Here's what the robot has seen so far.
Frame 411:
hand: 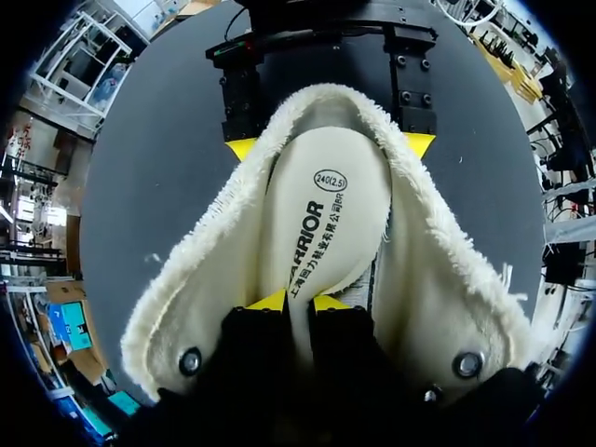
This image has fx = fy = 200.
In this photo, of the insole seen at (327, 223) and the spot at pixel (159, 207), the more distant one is the spot at pixel (159, 207).
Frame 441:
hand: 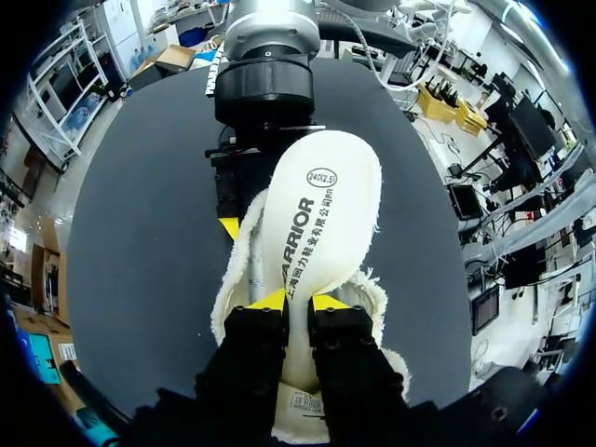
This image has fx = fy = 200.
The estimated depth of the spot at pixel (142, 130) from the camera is 0.26 metres.
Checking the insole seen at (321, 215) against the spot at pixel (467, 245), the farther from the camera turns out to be the spot at pixel (467, 245).
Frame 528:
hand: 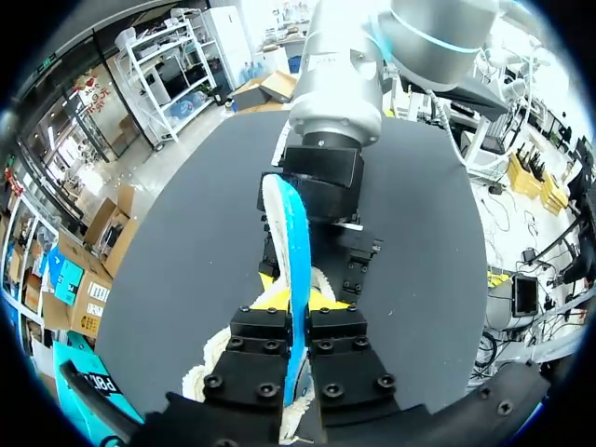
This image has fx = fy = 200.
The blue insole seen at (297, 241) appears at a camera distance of 0.09 metres.
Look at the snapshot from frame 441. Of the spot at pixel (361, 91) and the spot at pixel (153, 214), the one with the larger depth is the spot at pixel (361, 91).
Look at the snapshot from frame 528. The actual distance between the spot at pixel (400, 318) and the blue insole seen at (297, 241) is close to 0.19 metres.
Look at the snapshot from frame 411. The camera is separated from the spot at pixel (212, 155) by 0.14 metres.
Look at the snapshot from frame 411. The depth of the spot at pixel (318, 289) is 0.09 metres.
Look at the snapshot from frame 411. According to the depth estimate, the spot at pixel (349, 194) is 0.09 metres from the camera.
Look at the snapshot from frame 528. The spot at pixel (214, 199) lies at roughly 0.35 metres from the camera.
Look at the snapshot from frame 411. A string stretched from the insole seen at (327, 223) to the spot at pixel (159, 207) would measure 0.15 metres.
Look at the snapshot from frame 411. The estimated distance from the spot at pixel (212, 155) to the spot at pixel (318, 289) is 0.13 metres.
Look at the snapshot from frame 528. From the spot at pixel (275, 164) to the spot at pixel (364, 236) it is 0.12 metres.
